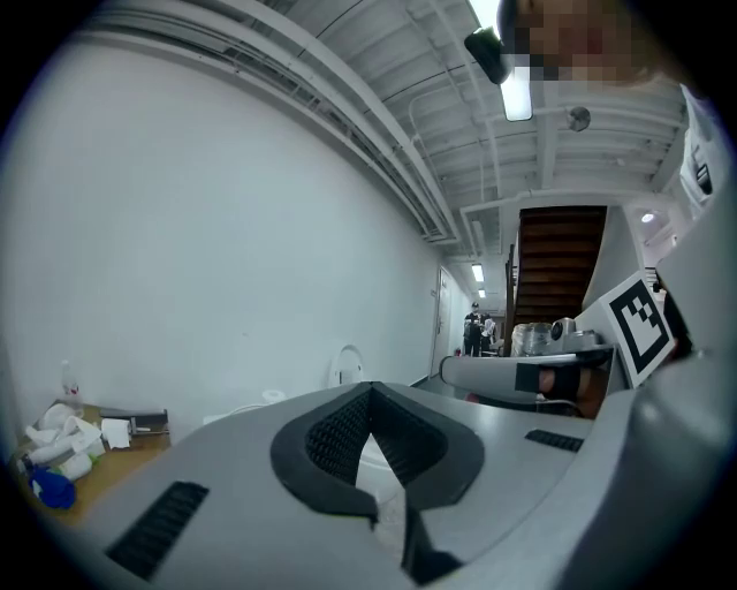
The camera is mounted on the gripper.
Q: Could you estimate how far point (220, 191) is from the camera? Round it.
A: Approximately 62 cm.
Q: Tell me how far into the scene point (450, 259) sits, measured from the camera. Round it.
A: Approximately 329 cm.
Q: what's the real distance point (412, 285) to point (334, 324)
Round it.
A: Approximately 129 cm.
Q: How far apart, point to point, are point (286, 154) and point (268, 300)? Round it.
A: Approximately 91 cm.
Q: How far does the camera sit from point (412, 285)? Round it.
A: Approximately 215 cm.
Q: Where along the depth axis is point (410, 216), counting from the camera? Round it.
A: Approximately 217 cm.
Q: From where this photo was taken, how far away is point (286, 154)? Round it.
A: Approximately 86 cm.
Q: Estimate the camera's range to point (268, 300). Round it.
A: Approximately 85 cm.
